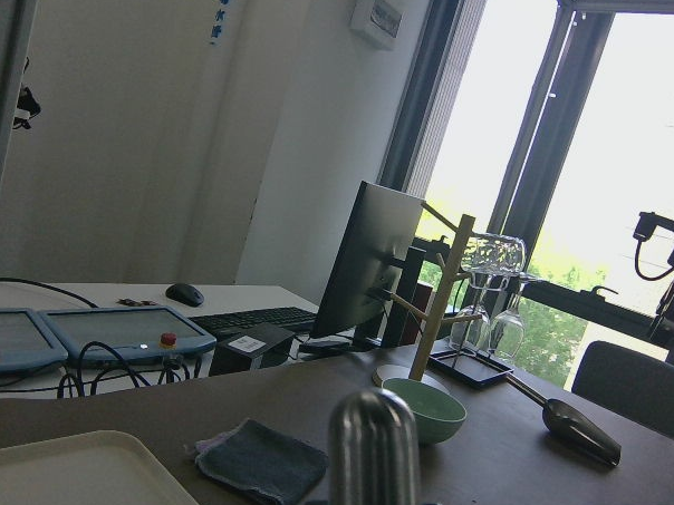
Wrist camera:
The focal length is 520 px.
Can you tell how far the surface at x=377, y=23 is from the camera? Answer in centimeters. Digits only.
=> 261.6
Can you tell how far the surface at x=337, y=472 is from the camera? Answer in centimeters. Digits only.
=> 12.8
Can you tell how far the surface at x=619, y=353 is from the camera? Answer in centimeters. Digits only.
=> 203.3
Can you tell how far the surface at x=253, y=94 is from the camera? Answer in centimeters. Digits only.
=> 241.3
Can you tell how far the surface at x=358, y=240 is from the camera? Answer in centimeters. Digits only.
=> 100.9
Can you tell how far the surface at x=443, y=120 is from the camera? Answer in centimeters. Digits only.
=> 318.0
